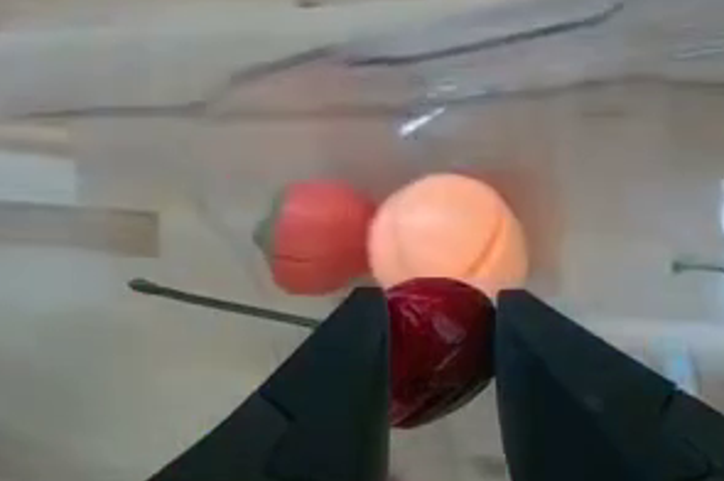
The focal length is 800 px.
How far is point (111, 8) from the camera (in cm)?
36.9
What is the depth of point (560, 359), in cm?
8.3
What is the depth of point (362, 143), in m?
0.318
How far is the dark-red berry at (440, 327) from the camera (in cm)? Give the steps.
Physical span ≈ 1.8 cm
Edges: (439, 277), (444, 412)
Span in pixels = √((444 - 439)² + (412 - 277)²) = 135 px
Depth = focal length × physical span / span in pixels = 800 × 1.8 / 135 = 10.7 cm
